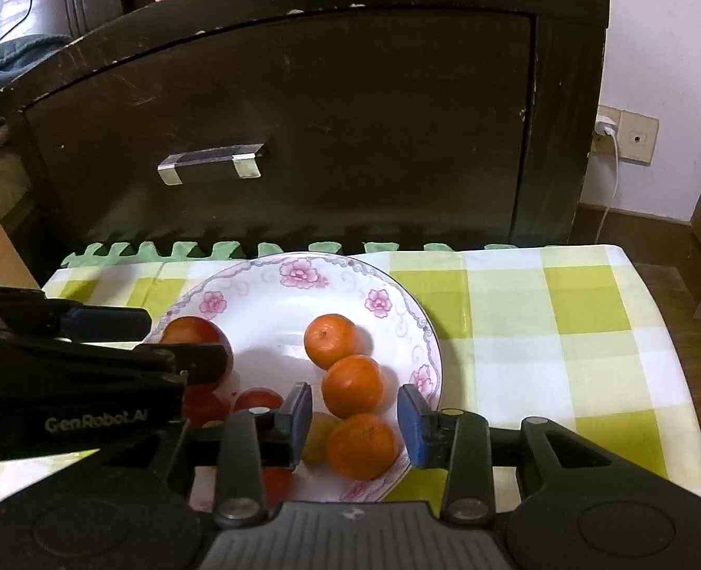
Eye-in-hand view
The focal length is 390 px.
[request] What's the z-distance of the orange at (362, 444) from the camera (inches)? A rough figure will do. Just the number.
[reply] 6
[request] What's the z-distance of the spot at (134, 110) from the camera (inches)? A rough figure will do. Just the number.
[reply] 10
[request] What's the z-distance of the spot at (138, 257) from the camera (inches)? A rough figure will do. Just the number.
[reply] 14
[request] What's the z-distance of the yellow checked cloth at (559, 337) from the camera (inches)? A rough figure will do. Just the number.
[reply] 9
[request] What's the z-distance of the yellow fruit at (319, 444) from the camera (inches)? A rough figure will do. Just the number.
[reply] 7
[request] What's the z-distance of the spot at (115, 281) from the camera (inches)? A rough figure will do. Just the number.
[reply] 13
